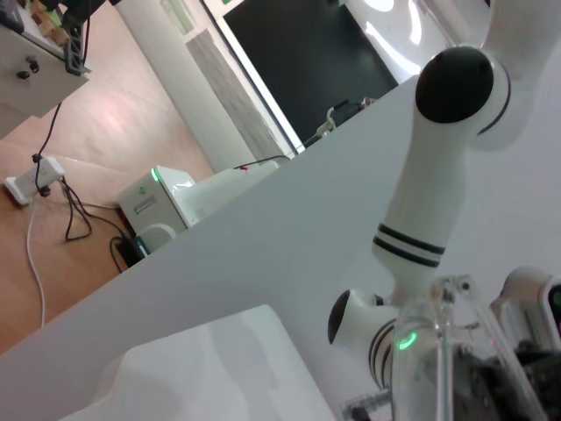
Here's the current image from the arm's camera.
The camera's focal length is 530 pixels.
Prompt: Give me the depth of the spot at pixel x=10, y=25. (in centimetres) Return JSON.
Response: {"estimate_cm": 103.1}

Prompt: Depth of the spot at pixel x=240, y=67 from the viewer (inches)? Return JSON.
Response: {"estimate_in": 229.1}

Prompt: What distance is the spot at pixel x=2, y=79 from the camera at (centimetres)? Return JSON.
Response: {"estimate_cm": 115.0}

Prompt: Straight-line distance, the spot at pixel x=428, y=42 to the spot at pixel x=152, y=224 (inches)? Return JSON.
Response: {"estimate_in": 124.3}

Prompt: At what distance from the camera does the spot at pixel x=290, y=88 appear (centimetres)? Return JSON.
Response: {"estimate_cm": 563.1}

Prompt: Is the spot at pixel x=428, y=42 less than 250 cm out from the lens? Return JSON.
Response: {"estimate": false}

